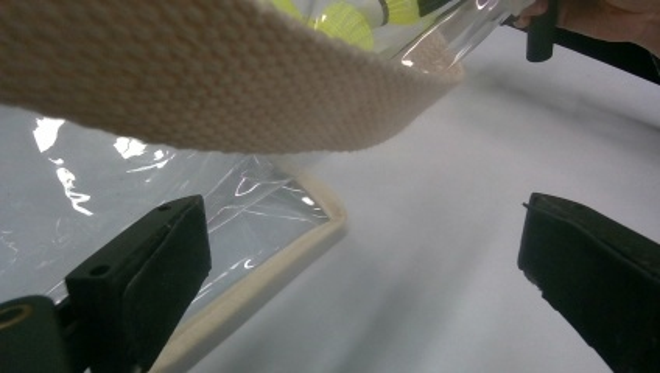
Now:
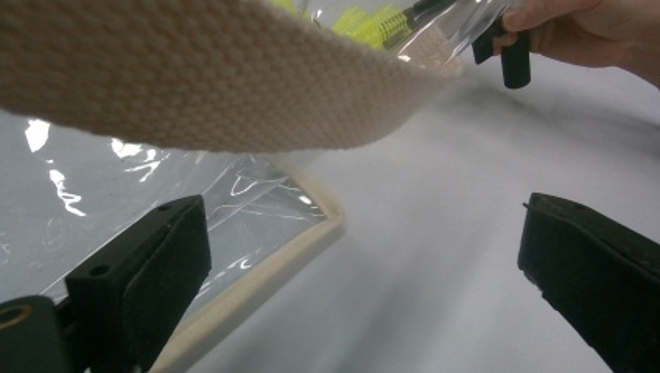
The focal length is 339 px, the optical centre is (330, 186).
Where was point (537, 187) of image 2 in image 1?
[539, 187]
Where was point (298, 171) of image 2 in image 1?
[301, 173]
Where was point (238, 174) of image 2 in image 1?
[243, 176]
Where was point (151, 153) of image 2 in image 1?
[158, 154]
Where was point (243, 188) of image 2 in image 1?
[247, 189]
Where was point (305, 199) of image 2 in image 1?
[308, 201]
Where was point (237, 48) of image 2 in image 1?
[253, 56]
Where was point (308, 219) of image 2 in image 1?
[311, 221]
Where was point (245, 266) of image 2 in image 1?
[248, 266]
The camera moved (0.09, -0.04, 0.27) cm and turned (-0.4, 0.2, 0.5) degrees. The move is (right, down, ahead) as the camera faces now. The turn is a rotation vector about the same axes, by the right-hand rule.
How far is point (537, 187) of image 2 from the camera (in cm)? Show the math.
Same point in image 1: (539, 187)
Lens distortion: small
With the camera's turn undone = (539, 187) rotated by (0.4, -0.2, -0.5) degrees = (537, 183)
Parallax in y = 183 − 187 = -4 px, too small to triangulate
Estimated depth ≈ 24.6 cm
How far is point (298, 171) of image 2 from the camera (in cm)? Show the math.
Same point in image 1: (301, 173)
Lens distortion: small
With the camera's turn undone = (301, 173) rotated by (0.4, -0.2, -0.5) degrees = (300, 171)
Parallax in x = 300 − 298 = 2 px, too small to triangulate
Estimated depth ≈ 21.0 cm
